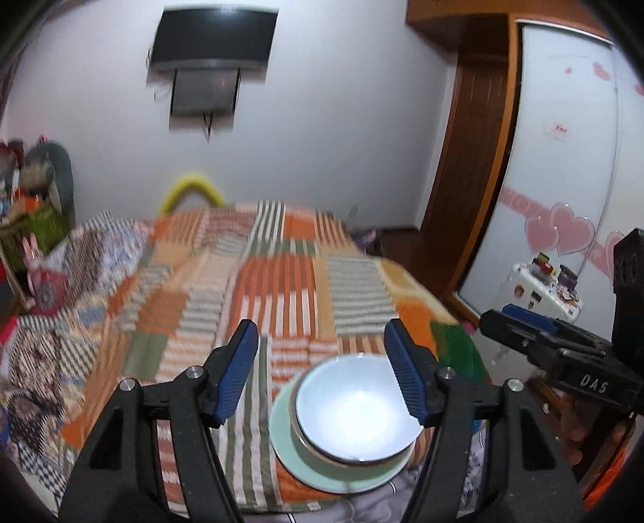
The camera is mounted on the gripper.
### Determine whether point [413, 205] is positioned farther from the camera than the white bowl.
yes

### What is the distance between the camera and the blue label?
no blue label in view

### Looking at this photo, would you say the pale green plate is nearer to the camera than point [160, 305]?
yes

